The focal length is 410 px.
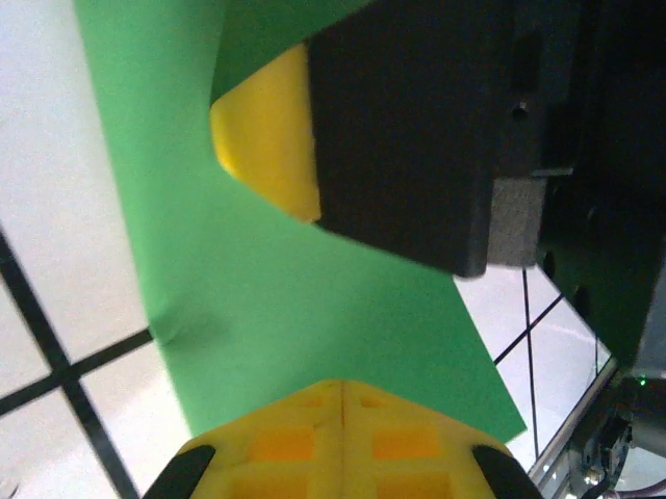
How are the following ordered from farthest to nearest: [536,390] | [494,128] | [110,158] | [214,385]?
[536,390] → [214,385] → [110,158] → [494,128]

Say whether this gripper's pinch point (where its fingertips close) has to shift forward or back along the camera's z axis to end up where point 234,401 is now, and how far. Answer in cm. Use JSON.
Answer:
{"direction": "forward", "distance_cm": 2.5}

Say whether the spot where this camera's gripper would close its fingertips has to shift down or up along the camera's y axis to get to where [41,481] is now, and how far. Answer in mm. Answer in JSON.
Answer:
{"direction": "down", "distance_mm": 17}

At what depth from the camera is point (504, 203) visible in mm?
80

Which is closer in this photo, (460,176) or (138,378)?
(460,176)

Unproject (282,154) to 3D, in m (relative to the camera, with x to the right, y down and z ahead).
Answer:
(-0.010, -0.019, 0.082)

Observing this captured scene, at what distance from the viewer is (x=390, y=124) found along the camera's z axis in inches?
2.73

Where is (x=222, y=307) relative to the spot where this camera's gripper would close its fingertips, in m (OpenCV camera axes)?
(-0.031, -0.019, 0.019)

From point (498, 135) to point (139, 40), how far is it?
0.262 feet

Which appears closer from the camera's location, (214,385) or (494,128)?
(494,128)

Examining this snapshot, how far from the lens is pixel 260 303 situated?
0.120 meters

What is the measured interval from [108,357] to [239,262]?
3.9cm

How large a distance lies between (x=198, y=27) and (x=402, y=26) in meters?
0.060

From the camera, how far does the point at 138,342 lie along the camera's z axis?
0.100 m

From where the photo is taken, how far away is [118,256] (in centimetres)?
9.5

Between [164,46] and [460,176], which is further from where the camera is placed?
[164,46]

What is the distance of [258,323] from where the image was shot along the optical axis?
12.1 centimetres

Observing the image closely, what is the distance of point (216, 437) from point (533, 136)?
0.241 ft

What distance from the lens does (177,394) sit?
0.353 ft

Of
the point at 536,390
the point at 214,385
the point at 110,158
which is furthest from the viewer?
the point at 536,390

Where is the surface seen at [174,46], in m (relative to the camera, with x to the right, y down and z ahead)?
(-0.037, -0.049, 0.096)

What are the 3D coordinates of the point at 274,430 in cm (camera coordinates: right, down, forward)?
(-1.0, 3.1, 7.1)

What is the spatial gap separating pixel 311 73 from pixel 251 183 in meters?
0.032

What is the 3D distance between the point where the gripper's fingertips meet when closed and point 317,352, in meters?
0.042

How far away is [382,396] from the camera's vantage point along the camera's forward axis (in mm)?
81

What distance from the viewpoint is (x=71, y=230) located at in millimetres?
88

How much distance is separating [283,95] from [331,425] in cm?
5.9
